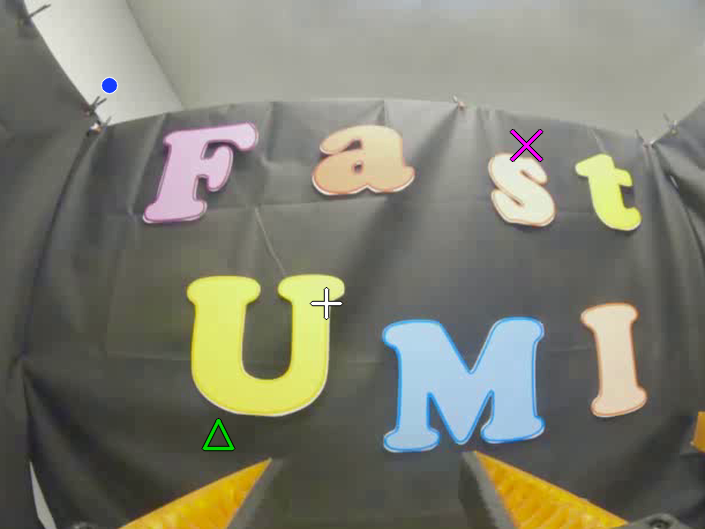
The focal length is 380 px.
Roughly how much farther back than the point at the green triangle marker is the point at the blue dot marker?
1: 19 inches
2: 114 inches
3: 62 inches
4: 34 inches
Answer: 4
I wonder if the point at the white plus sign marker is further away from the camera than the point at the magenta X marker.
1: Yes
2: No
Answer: 2
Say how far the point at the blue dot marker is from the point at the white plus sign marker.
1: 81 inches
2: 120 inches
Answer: 1
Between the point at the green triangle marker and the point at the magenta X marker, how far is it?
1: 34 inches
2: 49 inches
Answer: 2
